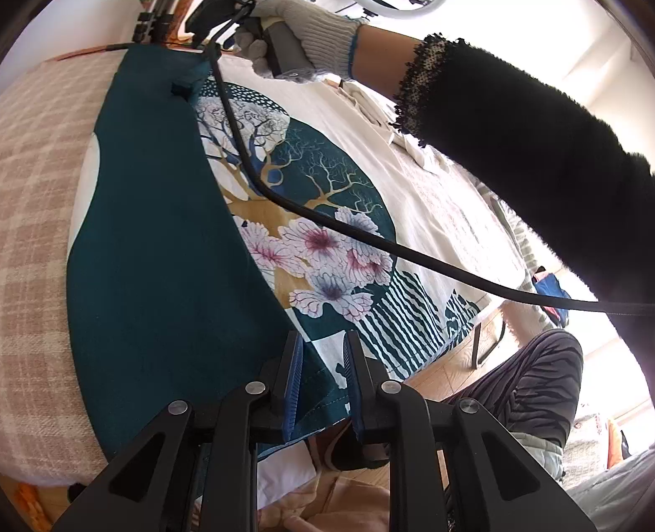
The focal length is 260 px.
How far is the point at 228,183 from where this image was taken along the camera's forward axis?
0.547 ft

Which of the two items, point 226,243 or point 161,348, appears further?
point 226,243

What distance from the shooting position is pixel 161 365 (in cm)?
9.1

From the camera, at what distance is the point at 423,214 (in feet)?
1.00

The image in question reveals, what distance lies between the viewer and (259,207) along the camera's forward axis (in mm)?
170

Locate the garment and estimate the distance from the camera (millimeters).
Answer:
(160, 254), 115 millimeters

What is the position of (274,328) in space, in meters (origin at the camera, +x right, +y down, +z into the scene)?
(-0.027, 0.032, 0.126)

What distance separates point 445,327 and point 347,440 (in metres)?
0.38

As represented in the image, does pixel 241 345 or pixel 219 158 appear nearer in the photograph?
pixel 241 345

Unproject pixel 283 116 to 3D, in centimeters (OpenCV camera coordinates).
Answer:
(-5.2, -17.9, 26.8)

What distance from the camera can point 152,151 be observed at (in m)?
0.14

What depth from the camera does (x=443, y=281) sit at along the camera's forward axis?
0.25 meters

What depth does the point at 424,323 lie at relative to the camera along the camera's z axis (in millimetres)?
195

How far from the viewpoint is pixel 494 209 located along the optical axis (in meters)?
0.70

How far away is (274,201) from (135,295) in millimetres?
116

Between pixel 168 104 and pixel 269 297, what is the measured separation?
21.7cm

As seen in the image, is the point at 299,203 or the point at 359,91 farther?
the point at 359,91

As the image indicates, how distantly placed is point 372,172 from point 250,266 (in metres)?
0.22
